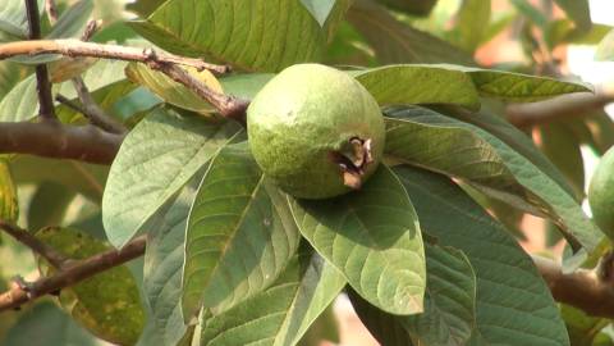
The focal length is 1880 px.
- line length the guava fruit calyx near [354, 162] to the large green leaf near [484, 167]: 9.4 centimetres
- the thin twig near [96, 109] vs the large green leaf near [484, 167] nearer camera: The large green leaf
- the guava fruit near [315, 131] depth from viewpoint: 79.7 centimetres
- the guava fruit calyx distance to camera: 79.1 centimetres
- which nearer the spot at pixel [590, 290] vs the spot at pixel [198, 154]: The spot at pixel [198, 154]
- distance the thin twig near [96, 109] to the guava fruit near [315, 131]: 29.7 centimetres
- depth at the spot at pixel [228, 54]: 91.5 centimetres
